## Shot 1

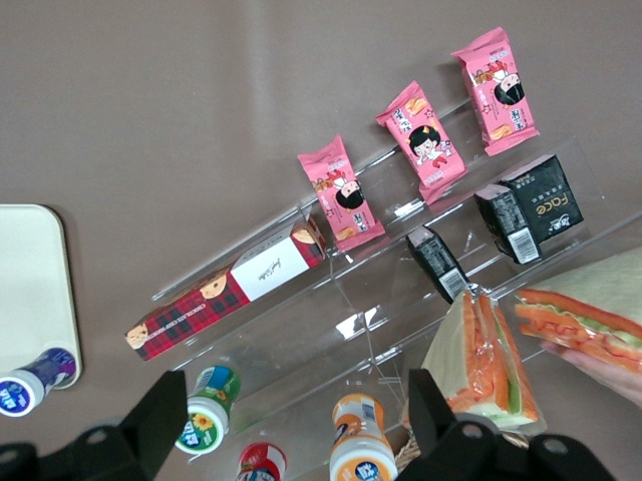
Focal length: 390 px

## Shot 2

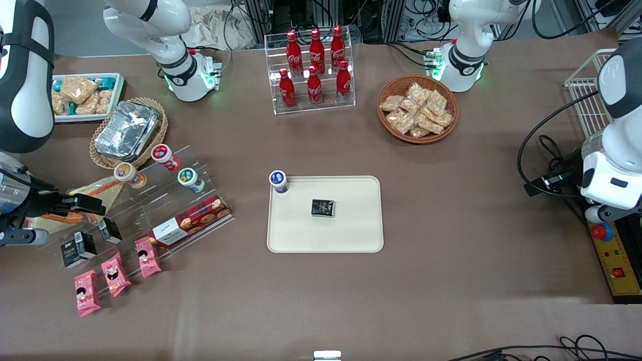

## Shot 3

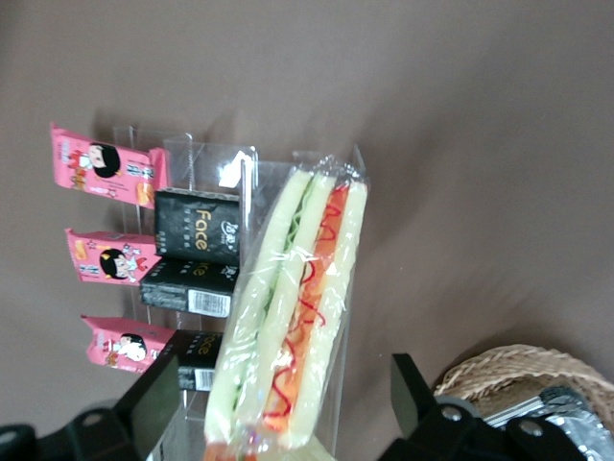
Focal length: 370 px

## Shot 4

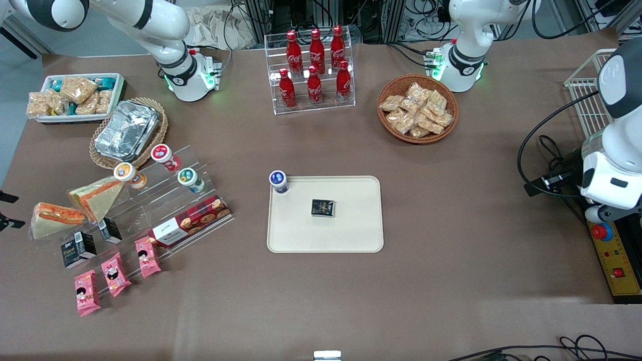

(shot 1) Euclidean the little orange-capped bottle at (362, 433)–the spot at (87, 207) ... 446 mm
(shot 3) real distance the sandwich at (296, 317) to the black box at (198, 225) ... 131 mm
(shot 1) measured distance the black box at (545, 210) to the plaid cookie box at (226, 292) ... 331 mm
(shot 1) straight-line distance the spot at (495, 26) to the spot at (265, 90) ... 285 mm
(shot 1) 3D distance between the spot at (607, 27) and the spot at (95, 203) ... 671 mm
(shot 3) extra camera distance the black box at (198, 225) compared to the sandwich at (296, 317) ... 93 mm
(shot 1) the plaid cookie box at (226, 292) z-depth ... 408 mm
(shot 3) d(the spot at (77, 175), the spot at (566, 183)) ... 464 mm
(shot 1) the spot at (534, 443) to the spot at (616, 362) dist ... 192 mm
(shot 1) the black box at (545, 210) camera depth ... 373 mm
